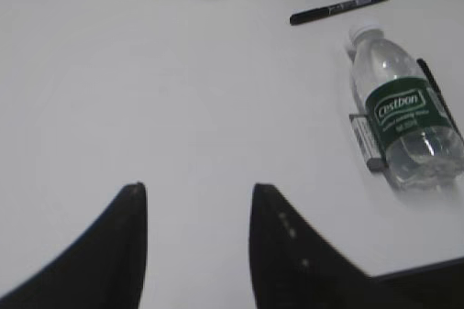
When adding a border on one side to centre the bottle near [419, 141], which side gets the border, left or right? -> Right.
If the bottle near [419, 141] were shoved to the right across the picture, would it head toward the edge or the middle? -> The edge.
